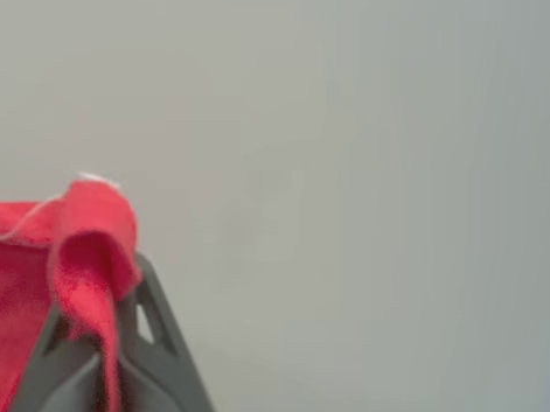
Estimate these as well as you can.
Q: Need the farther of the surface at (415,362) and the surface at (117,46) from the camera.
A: the surface at (415,362)
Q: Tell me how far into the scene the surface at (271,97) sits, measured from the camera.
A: 39.1 centimeters
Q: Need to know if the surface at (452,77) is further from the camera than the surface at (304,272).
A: no
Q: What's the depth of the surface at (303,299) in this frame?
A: 45.3 centimeters
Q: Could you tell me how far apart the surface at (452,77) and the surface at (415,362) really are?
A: 20.9 centimeters
